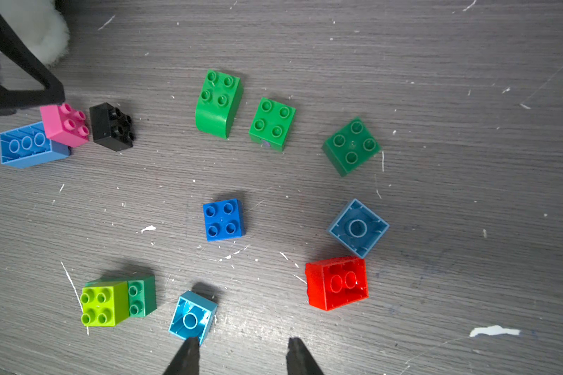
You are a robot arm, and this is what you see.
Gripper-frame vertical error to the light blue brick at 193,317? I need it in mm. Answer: The gripper should go 85 mm down.
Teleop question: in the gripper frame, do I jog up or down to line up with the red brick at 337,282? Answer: You'd move down.
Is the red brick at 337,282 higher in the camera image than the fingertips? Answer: Yes.
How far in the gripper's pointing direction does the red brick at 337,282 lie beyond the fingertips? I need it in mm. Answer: 79 mm ahead.
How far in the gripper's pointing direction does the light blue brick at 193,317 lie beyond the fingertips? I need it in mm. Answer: 89 mm ahead.
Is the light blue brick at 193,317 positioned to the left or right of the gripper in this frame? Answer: Left, no doubt.
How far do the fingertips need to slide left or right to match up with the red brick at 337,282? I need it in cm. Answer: That's 6.8 cm right.
